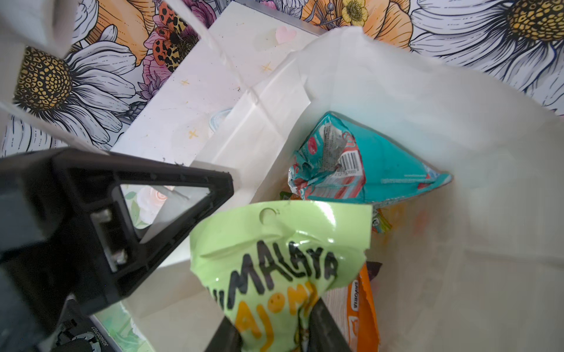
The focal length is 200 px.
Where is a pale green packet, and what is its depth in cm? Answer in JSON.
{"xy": [275, 252], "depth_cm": 7.8}
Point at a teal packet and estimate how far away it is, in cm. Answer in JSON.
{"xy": [349, 166], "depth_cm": 14.3}
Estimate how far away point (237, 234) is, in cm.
7.9
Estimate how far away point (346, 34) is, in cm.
11.3
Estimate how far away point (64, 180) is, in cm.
7.1
